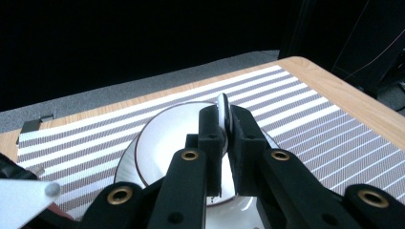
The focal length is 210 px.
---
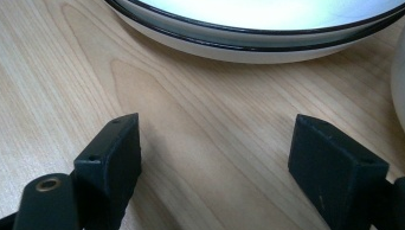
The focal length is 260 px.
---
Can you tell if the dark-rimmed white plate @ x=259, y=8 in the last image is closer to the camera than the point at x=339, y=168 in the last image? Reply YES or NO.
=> NO
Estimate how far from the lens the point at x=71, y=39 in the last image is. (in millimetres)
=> approximately 139 mm
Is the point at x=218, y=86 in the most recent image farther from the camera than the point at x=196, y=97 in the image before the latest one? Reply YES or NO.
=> NO
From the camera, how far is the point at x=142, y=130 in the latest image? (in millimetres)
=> approximately 112 mm
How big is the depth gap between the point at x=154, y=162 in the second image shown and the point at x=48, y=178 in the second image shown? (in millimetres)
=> approximately 41 mm
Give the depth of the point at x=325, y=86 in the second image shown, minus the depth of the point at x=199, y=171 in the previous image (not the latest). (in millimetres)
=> 65 mm
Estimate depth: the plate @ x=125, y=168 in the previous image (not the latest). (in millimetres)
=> approximately 220 mm
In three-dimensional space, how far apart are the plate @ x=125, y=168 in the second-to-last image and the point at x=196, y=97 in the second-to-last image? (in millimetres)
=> approximately 172 mm
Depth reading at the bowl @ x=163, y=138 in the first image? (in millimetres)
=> approximately 214 mm
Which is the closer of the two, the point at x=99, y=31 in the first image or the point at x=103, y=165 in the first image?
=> the point at x=103, y=165 in the first image
